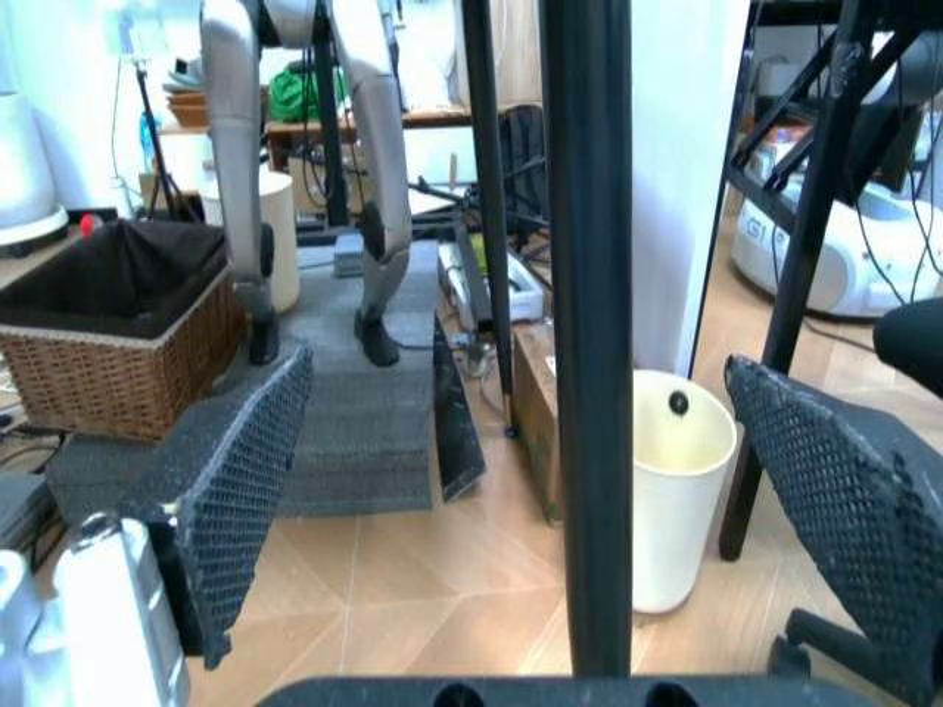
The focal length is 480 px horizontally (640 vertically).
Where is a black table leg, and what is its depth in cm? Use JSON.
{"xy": [584, 40], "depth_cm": 22.7}
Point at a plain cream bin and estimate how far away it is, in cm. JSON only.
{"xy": [682, 449], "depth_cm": 86.3}
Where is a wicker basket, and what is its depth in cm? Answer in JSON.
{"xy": [96, 383], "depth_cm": 92.1}
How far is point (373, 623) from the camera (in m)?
0.805
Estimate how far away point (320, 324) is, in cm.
134.0
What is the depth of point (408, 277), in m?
1.561
